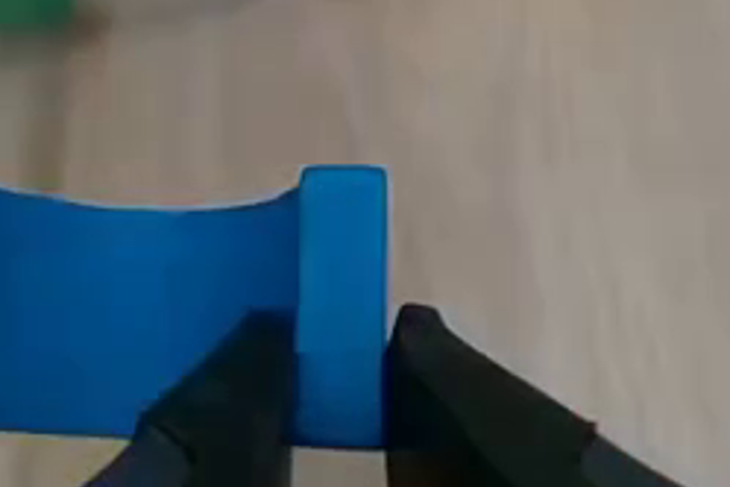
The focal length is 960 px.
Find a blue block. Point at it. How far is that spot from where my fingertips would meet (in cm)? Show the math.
Where the fingertips would meet: at (353, 342), depth ≈ 10.9 cm
Blue block: at (39, 306), depth ≈ 11.6 cm
Forward = object depth - fingertip depth = 11.6 - 10.9 = 0.7 cm
Right of the fingertips ≈ -3.8 cm
Down from the fingertips ≈ -0.3 cm
Straight-line distance = √(forward² + right² + down²) = √(0.7² + (-3.8)² + (-0.3)²) = 3.9 cm
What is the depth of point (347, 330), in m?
0.095
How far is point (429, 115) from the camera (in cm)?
23.0
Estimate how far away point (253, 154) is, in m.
0.241
